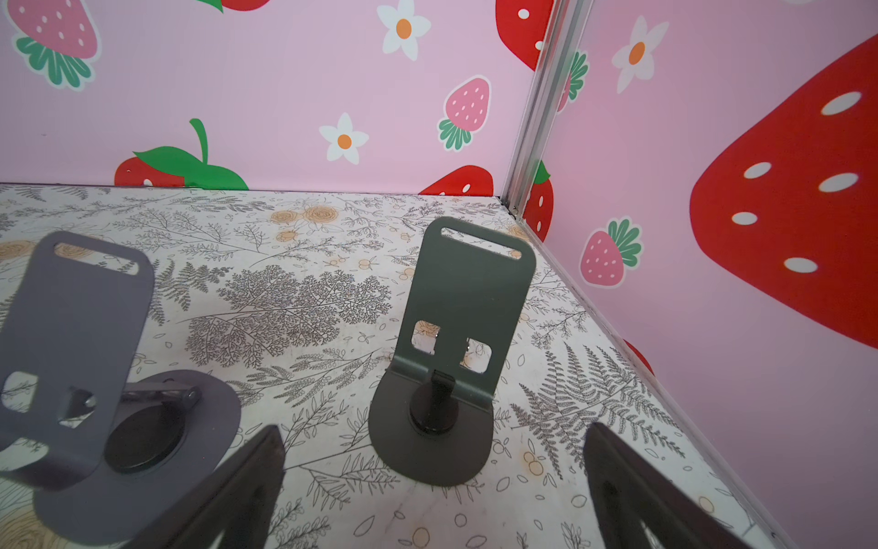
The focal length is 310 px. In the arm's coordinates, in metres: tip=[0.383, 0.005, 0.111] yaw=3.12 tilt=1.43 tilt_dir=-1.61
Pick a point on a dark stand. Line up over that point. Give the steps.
Dark stand: pixel (468, 304)
Spot straight below the gripper: below the image
Offset right in the image ≈ 0.020 m
Offset up in the image ≈ 0.070 m
Image right, in the arm's axes = (cos(yaw), sin(yaw)) = (cos(3.12), sin(3.12)) = (-1.000, 0.022)
Image up, in the arm's axes = (-sin(yaw), cos(yaw)) = (-0.022, -1.000)
Move = offset right × image right + offset up × image up = 0.020 × (-1.000, 0.022) + 0.070 × (-0.022, -1.000) = (-0.022, -0.070) m
Goal = tip + move = (0.383, 0.005) + (-0.022, -0.070) = (0.361, -0.065) m
Length of the move = √((-0.022)² + (-0.070)²) = 0.073 m
Lined up before moving (within 0.02 m)? 0.073 ≥ 0.02, so no
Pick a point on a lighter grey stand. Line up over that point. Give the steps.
Lighter grey stand: pixel (76, 342)
Spot straight below the gripper: below the image
Offset right in the image ≈ -0.136 m
Offset up in the image ≈ 0.034 m
Image right, in the arm's axes = (cos(yaw), sin(yaw)) = (cos(3.12), sin(3.12)) = (-1.000, 0.022)
Image up, in the arm's axes = (-sin(yaw), cos(yaw)) = (-0.022, -1.000)
Move = offset right × image right + offset up × image up = -0.136 × (-1.000, 0.022) + 0.034 × (-0.022, -1.000) = (0.135, -0.037) m
Goal = tip + move = (0.383, 0.005) + (0.135, -0.037) = (0.518, -0.032) m
Length of the move = √(0.135² + (-0.037)²) = 0.140 m
Lined up before moving (within 0.02 m)? 0.140 ≥ 0.02, so no
